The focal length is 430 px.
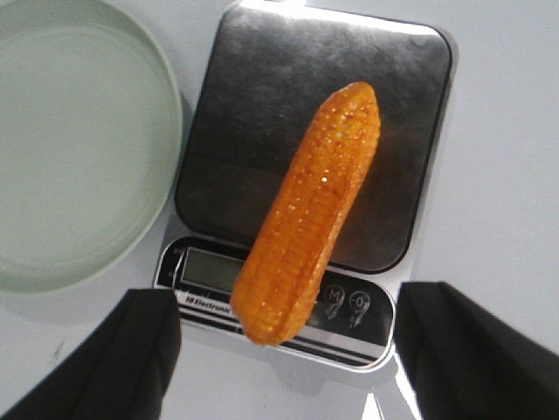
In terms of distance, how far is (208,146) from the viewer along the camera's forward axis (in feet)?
0.834

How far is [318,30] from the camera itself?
9.90 inches

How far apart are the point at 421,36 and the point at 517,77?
0.245 feet

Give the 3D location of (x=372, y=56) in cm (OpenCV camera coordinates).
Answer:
(5.4, -8.1, 24.6)

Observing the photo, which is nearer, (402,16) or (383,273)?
(383,273)

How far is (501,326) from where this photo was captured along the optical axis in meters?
0.088

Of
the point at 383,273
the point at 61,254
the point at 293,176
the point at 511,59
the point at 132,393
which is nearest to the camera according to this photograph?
the point at 132,393

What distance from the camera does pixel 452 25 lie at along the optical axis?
10.94 inches

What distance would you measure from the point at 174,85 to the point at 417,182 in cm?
15.6

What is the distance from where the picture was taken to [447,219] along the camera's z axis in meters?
0.267

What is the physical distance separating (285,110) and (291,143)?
0.020 m

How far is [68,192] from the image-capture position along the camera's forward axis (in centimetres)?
29.7

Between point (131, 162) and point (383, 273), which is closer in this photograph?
point (383, 273)

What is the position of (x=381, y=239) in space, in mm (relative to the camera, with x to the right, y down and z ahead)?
(57, 22, 236)

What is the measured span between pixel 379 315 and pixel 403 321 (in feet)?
0.471

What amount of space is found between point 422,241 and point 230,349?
5.55 inches

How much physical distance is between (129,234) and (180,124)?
79 millimetres

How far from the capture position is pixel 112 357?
8.3 cm

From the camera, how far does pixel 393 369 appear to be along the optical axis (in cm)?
26.5

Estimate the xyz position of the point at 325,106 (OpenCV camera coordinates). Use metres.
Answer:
(0.024, -0.047, 0.216)

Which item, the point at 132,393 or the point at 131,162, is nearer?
the point at 132,393

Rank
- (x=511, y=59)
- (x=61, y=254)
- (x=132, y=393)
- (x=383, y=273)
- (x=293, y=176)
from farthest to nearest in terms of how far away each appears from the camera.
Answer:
(x=61, y=254) > (x=511, y=59) > (x=383, y=273) > (x=293, y=176) > (x=132, y=393)

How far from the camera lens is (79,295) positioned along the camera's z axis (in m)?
0.297
